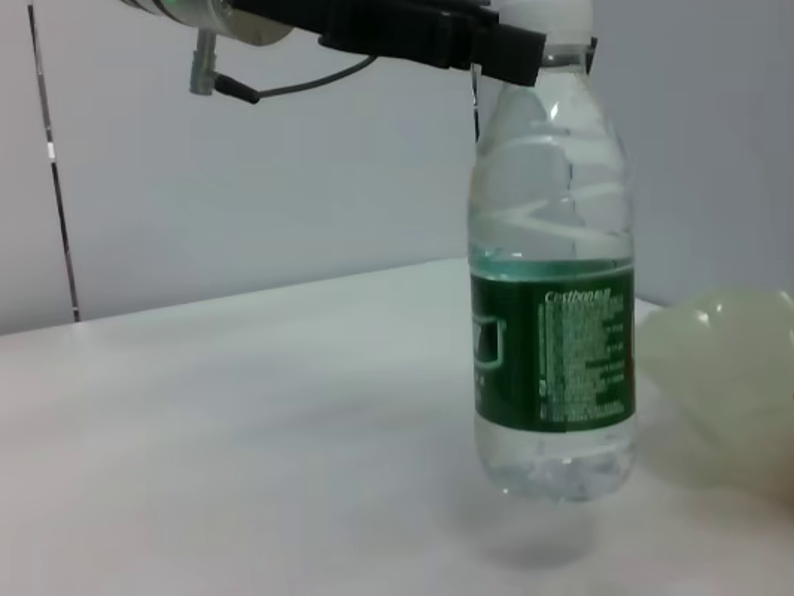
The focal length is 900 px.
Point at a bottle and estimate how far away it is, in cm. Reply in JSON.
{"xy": [550, 201], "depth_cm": 32.2}
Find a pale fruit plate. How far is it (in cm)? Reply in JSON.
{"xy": [732, 353], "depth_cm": 51.1}
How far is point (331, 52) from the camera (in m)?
0.855
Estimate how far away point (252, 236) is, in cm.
84.9
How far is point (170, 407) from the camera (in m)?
0.565
